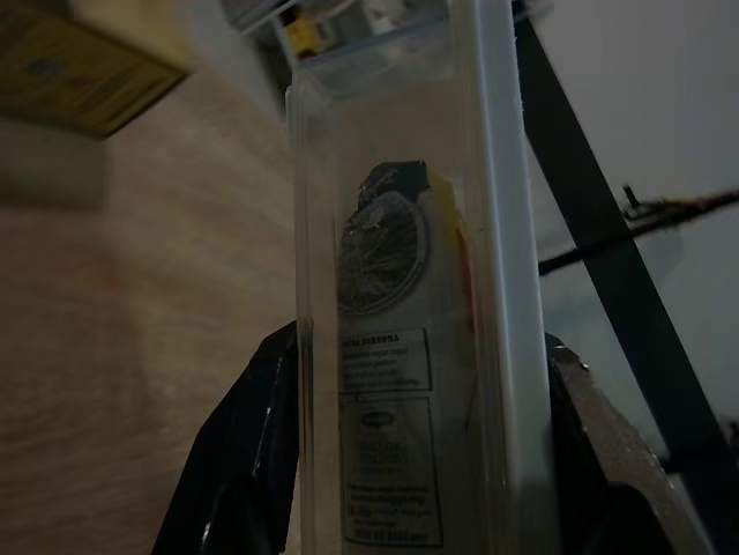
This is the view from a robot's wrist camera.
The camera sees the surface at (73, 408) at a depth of 0.20 meters.
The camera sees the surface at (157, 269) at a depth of 0.28 meters.
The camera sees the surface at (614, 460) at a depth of 0.06 meters.
